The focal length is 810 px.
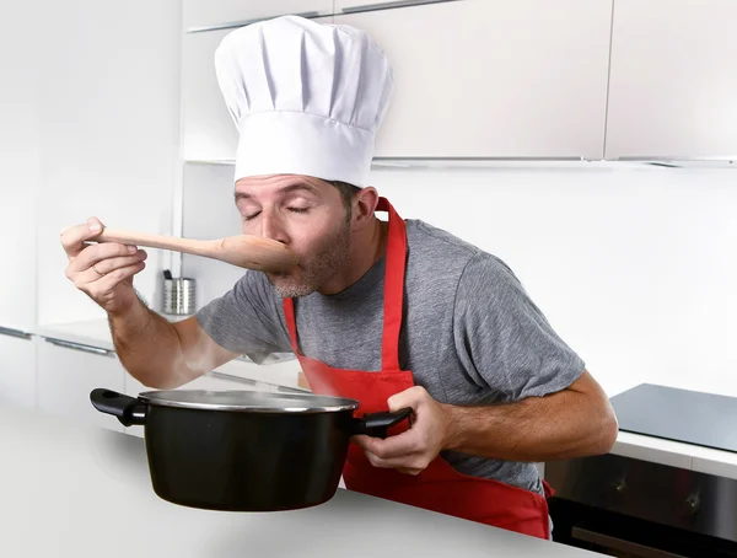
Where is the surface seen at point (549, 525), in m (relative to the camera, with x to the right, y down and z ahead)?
(0.27, 0.36, 1.20)

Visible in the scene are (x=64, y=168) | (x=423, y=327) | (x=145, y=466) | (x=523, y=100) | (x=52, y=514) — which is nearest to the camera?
(x=52, y=514)

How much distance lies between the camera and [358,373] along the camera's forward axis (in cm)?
113

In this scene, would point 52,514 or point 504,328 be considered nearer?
point 52,514

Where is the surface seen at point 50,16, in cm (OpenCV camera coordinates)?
(-99, -81, 252)

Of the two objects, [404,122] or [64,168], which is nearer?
[404,122]

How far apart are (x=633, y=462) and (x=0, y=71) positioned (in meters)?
2.13

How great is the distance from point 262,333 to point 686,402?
1.17 meters

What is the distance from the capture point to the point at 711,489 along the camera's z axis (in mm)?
1606

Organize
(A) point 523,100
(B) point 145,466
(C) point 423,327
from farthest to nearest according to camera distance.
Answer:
(A) point 523,100, (C) point 423,327, (B) point 145,466

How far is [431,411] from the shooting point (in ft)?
2.61

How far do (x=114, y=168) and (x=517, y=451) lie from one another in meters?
2.18

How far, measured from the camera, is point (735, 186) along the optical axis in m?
1.98

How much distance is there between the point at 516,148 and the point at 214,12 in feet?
3.95

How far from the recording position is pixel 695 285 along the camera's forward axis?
206 centimetres

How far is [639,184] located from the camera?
6.95ft

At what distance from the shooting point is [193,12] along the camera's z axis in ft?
8.86

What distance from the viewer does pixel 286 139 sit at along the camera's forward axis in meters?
1.07

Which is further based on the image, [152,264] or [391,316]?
[152,264]

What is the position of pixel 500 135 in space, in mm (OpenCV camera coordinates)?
(326, -354, 2006)

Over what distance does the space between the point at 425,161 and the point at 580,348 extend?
0.67 m

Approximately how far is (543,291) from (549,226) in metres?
0.19

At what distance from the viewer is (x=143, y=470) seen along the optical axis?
0.91 metres
